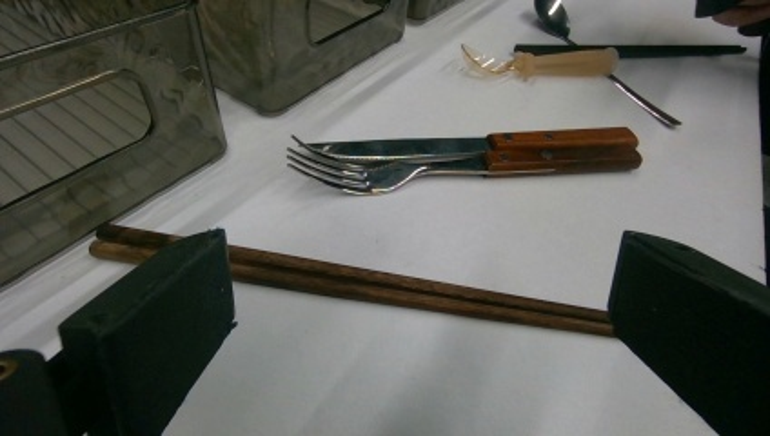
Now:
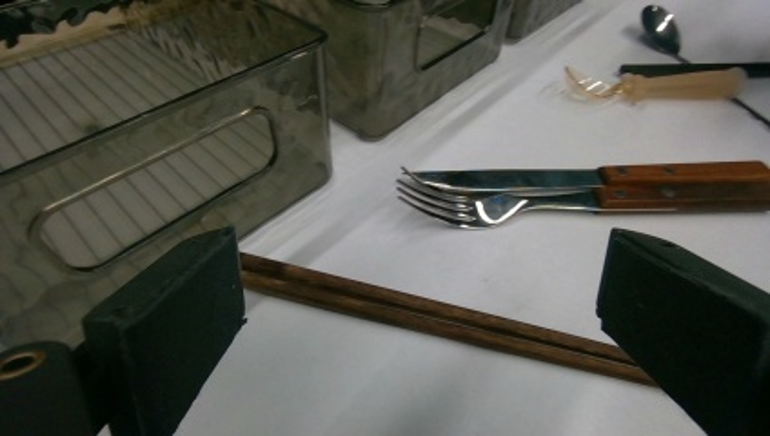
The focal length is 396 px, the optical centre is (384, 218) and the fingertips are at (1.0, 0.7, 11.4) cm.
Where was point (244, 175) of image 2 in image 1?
[120, 144]
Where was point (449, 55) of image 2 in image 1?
[346, 31]
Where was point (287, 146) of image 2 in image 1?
[171, 116]
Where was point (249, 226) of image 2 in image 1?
[135, 199]
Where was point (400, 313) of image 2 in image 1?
[288, 275]
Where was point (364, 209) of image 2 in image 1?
[259, 181]
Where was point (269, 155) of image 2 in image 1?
[148, 123]
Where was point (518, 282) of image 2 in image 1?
[408, 241]
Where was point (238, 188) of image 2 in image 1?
[113, 157]
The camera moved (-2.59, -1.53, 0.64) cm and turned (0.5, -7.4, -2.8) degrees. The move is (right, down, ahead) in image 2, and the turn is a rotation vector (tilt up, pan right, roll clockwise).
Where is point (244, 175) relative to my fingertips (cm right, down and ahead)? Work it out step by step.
Same point in image 1: (120, 144)
Lens distortion: small
With the camera's turn undone = (120, 144) rotated by (-0.5, 7.4, 2.8) degrees = (192, 142)
Shift in x = 192 - 244 = -52 px
Pixels from centre = 192 - 384 = -192 px
Depth = (focal length * move right - pixels from centre * move ahead) / shift = (396 * (-2.59) - (-192) * 0.64) / (-52) = (-1025.64 - (-122.88)) / (-52) = -902.76 / (-52) = 17.4 cm
Right of the camera = (x - centre x) * depth / focal length = (244 - 384) * 17.4 / 396 = -6.2 cm
Down from the camera = (y - centre y) * depth / focal length = (175 - 218) * 17.4 / 396 = -1.9 cm
From the fingertips = (right, down, depth) - fingertips = (-6.2, -1.9, 17.4) - (1.0, 0.7, 11.4) = (-7.2, -2.6, 6.0) cm
Between the fingers? no
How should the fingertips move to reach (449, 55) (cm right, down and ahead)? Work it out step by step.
Same point in image 1: (346, 31)
Lens distortion: small
With the camera's turn undone = (346, 31) rotated by (-0.5, 7.4, 2.8) degrees = (406, 35)
Shift in x = 406 - 449 = -43 px
Pixels from centre = 406 - 384 = 22 px
Depth = (focal length * move right - pixels from centre * move ahead) / shift = (396 * (-2.59) - 22 * 0.64) / (-43) = (-1025.64 - 14.08) / (-43) = -1039.72 / (-43) = 24.2 cm
Right of the camera = (x - centre x) * depth / focal length = (449 - 384) * 24.2 / 396 = 4.0 cm
Down from the camera = (y - centre y) * depth / focal length = (55 - 218) * 24.2 / 396 = -10.0 cm
From the fingertips = (right, down, depth) - fingertips = (4.0, -10.0, 24.2) - (1.0, 0.7, 11.4) = (3.0, -10.7, 12.8) cm
Between the fingers? no
